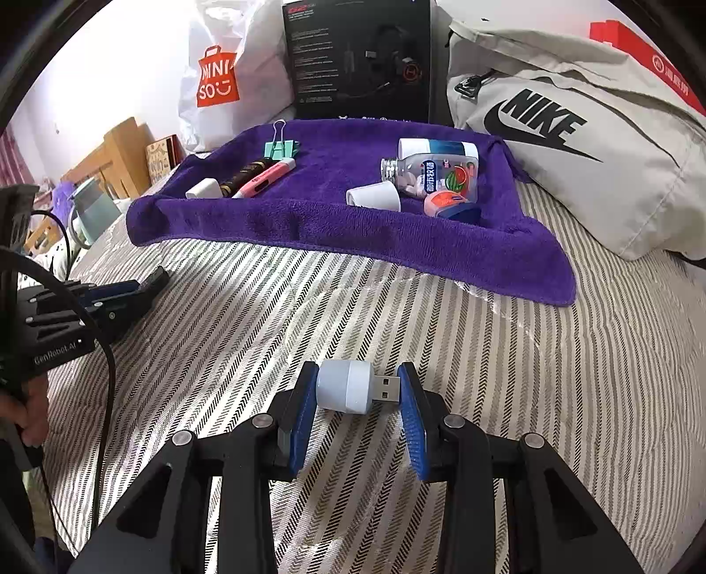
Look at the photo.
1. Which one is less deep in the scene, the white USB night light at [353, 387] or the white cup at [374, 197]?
the white USB night light
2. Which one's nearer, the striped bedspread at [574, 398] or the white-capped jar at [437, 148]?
the striped bedspread
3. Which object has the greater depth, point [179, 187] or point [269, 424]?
point [179, 187]
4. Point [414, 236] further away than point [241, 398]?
yes
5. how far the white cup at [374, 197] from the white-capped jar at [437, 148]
approximately 102 millimeters
